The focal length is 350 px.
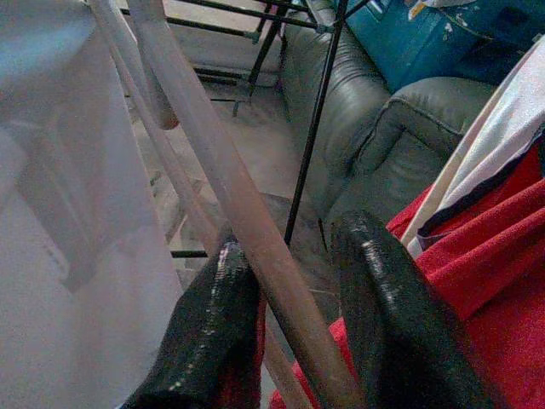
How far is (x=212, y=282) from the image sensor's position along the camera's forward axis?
66mm

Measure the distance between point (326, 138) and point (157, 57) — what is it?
756mm

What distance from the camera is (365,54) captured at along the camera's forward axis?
0.846 m

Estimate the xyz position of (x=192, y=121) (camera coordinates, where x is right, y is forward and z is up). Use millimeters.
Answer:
(-18, 75, 17)

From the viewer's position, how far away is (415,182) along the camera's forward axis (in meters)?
0.629

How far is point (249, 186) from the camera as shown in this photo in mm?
74

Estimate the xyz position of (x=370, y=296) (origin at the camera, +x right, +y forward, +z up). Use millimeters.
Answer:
(19, 66, -18)

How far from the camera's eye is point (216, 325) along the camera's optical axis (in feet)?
0.195

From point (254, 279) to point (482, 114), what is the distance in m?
0.417

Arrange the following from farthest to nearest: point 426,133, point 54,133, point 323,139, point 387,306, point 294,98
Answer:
1. point 294,98
2. point 323,139
3. point 426,133
4. point 54,133
5. point 387,306

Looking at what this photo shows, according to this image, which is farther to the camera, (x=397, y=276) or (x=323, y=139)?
(x=323, y=139)

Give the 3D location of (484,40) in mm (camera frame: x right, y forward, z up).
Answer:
(380, 615, 289)

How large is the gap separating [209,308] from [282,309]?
0.017 meters

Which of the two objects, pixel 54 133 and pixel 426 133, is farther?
pixel 426 133

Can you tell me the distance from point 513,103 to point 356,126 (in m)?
0.399

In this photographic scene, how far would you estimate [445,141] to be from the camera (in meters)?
0.564

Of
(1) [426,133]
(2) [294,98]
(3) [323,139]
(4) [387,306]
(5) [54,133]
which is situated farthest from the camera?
(2) [294,98]

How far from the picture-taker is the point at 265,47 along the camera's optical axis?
115.8cm

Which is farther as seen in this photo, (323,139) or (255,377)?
(323,139)

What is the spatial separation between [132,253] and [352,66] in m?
0.684

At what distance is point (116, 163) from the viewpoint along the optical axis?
274 millimetres

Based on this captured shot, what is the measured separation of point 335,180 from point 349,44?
1.147ft

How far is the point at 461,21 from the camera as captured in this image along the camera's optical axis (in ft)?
1.979
